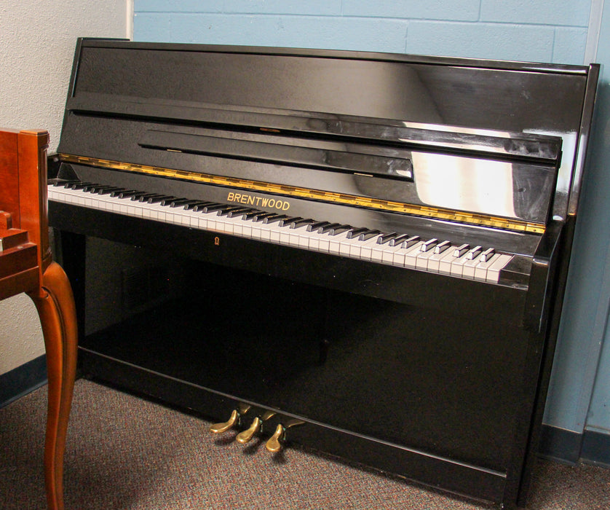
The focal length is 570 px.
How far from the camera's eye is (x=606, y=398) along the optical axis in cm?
172

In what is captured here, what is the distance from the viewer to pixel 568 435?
5.74ft

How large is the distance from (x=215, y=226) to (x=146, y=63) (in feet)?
2.42

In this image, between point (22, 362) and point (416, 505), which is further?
point (22, 362)

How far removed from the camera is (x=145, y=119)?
173cm

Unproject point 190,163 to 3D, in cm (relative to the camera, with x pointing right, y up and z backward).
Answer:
(-33, 26, -164)

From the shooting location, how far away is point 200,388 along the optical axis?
5.93 feet

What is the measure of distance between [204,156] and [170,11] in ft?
2.54

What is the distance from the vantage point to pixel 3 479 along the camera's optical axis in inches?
59.7

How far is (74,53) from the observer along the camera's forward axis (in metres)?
1.92

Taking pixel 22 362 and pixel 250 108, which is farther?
pixel 22 362

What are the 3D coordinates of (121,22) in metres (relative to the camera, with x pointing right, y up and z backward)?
(-0.68, 0.87, -2.12)

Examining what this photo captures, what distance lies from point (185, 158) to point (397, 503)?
44.1 inches

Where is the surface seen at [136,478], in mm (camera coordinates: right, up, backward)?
(-459, -607, -1553)

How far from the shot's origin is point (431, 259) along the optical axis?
1167 millimetres

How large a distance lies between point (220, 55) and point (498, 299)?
1112mm

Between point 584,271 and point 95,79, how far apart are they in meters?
1.63

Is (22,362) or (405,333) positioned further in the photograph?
(22,362)

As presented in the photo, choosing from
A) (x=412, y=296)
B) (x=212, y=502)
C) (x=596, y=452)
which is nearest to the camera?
(x=412, y=296)

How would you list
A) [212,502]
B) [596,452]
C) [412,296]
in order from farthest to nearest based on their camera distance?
1. [596,452]
2. [212,502]
3. [412,296]

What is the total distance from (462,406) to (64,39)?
5.60ft

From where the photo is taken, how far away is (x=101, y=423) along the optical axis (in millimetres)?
1793

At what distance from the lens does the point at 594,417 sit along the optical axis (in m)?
1.75
